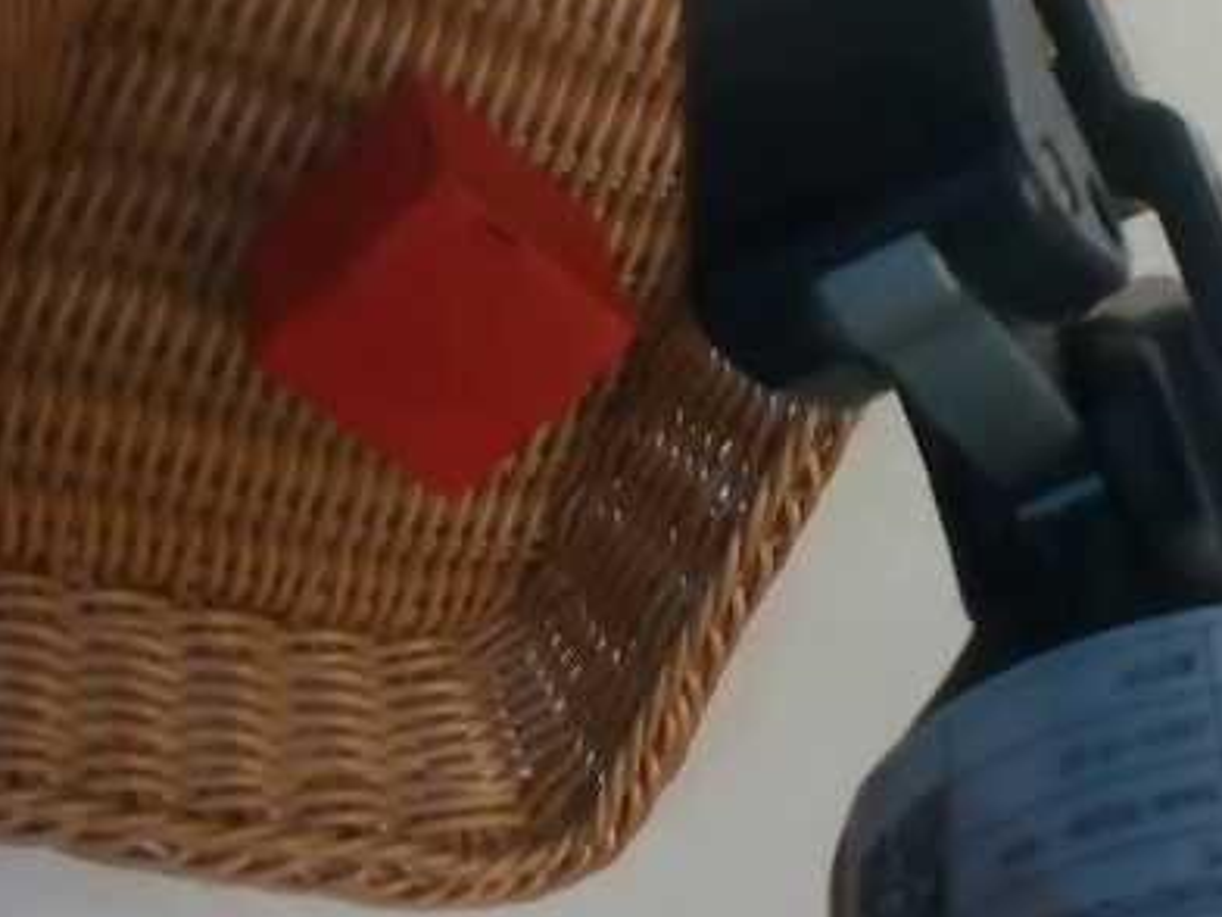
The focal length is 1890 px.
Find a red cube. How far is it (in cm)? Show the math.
Pixel: (437, 288)
Edges: (310, 173), (554, 417)
Apparent size = √((554 − 310)² + (417 − 173)²) = 345 px
True size ≈ 6.8 cm
Depth = focal length × true size / apparent size = 1890 × 6.8 / 345 = 37.3 cm
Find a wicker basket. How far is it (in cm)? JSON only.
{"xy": [229, 747], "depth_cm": 40.7}
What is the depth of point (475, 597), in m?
0.441
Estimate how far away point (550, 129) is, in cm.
38.5
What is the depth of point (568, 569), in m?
0.435
